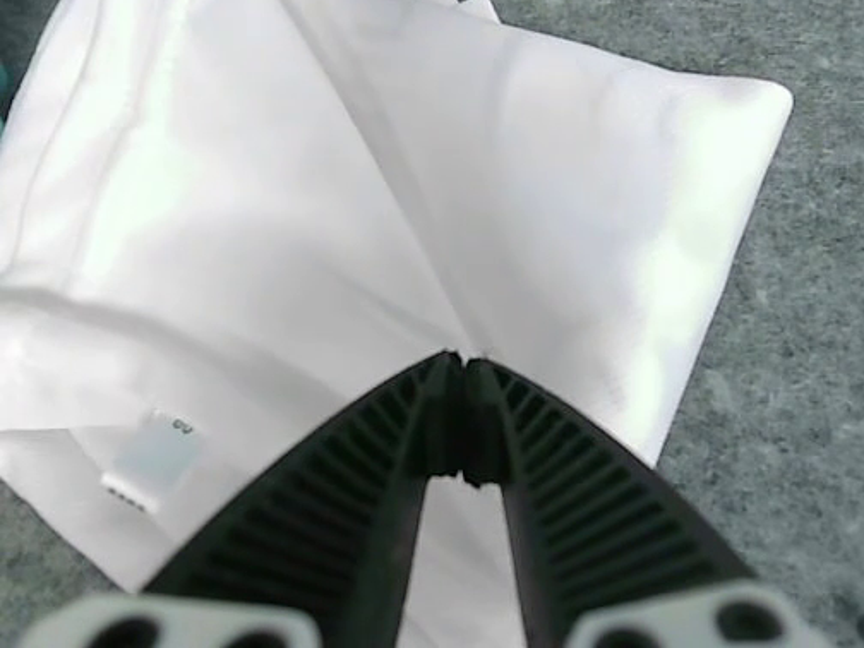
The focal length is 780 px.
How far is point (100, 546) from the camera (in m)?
0.147
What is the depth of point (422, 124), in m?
0.171
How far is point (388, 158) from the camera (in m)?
0.169
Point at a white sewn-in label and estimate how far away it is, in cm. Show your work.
Location: (150, 467)
Opposite edges: (128, 441), (180, 481)
Size in the image = √((180 - 128)² + (481 - 441)²) = 66 px
Physical size ≈ 1.3 cm
Distance = focal length × physical size / size in the image = 780 × 1.3 / 66 = 15.4 cm
